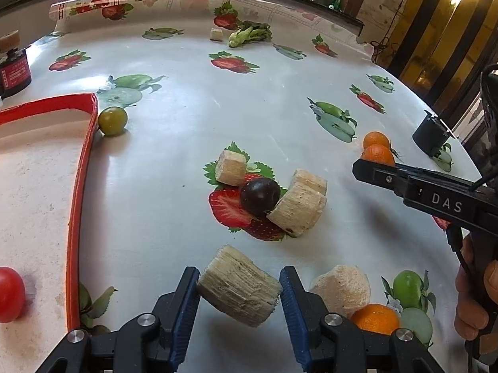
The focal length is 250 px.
The breadth of the beige cylindrical chunk at x=237, y=299 is about 3.7 centimetres.
The 3D distance between the dark plum at x=260, y=195 and the green fruit at x=113, y=120 comes to 14.0 centimetres.
Measured in 3D, the distance from the beige cylindrical chunk at x=237, y=299 to the red tray at x=79, y=203 is 11.2 centimetres.
